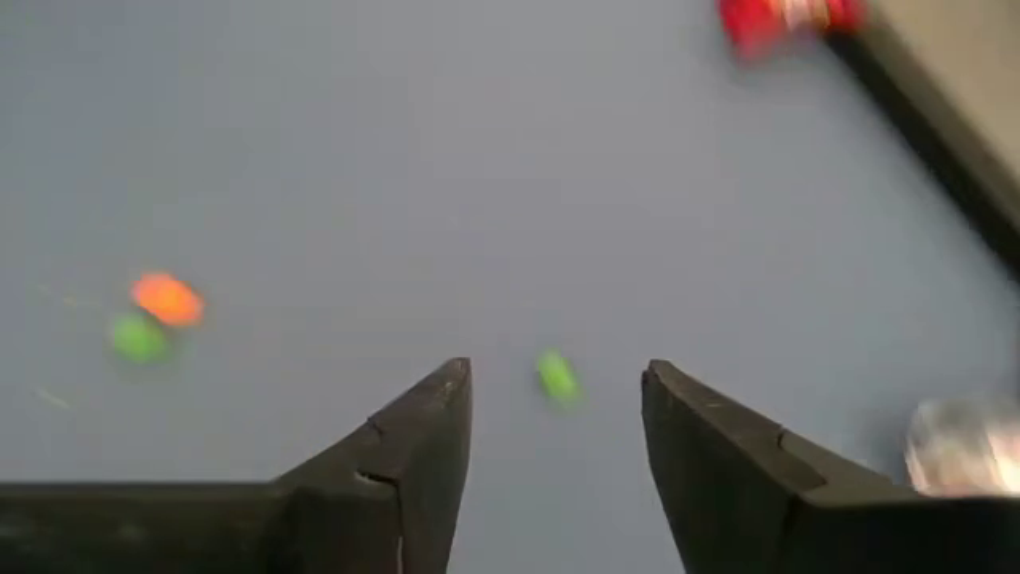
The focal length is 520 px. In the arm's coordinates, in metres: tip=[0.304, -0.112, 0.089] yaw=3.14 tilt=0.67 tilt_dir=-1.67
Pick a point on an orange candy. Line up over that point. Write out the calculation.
Orange candy: pixel (171, 302)
Spot straight below the gripper: (520, 412)
Offset right in the image ≈ -0.135 m
Offset up in the image ≈ 0.039 m
Image right, in the arm's axes = (cos(yaw), sin(yaw)) = (cos(3.14), sin(3.14)) = (-1.000, 0.002)
Image up, in the arm's axes = (-sin(yaw), cos(yaw)) = (-0.002, -1.000)
Move = offset right × image right + offset up × image up = -0.135 × (-1.000, 0.002) + 0.039 × (-0.002, -1.000) = (0.135, -0.039) m
Target = tip + move = (0.304, -0.112) + (0.135, -0.039) = (0.439, -0.151) m
Length of the move = √(0.135² + (-0.039)²) = 0.141 m
Lined up before moving (within 0.02 m)? 0.141 ≥ 0.02, so no
